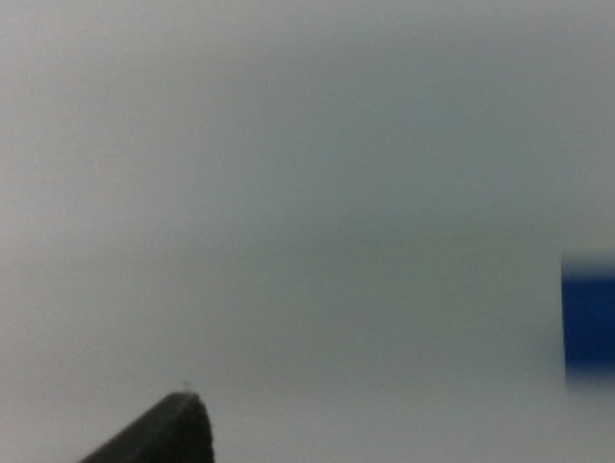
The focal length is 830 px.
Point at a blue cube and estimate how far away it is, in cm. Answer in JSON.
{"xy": [608, 310], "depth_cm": 45.1}
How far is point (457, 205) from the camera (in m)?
0.606
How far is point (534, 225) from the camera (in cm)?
57.8
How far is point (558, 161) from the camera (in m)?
0.629
